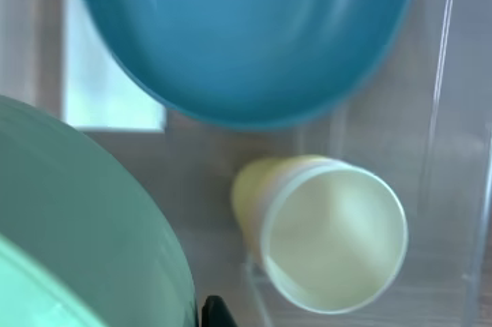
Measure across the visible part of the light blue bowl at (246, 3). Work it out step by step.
Actual span: about 18.5 cm
Opposite edges: (96, 21), (401, 21)
Span in the image = 401 - 96 = 305 px
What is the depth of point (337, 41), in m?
0.293
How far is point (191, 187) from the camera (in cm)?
33.6
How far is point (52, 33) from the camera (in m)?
0.306
